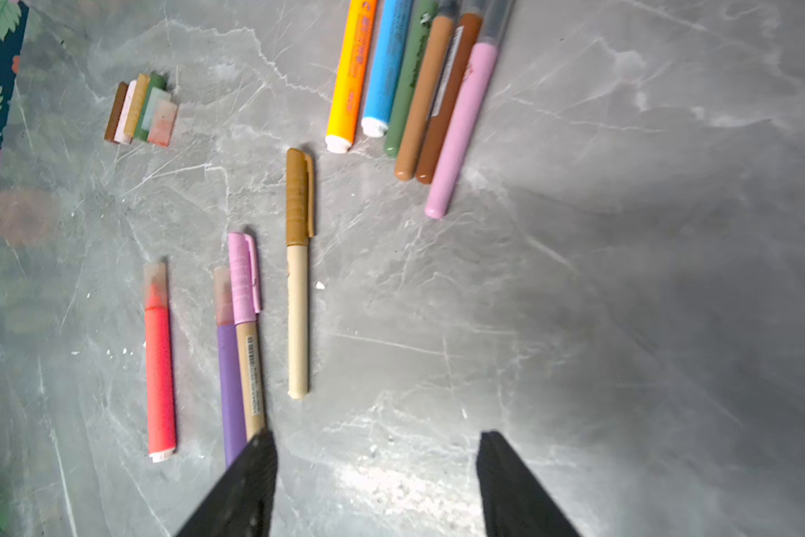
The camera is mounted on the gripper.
Operator: If the picture were mirrored top-to-bottom, would the translucent cap at (229, 387) then sit nearer the top edge than the golden-brown cap at (297, 199)?
Robot: yes
Operator: Turning the picture 90 degrees anticlockwise into portrait, which half would hold the translucent cap at (229, 387), the top or bottom?
Robot: bottom
Operator: In the camera's view, shifting the gripper which way, left or right, would widen the sideways gap to the golden-brown cap at (297, 199)?
Robot: right
Operator: Would the translucent cap at (229, 387) be left of centre in a horizontally flipped copy of this image?
Robot: no
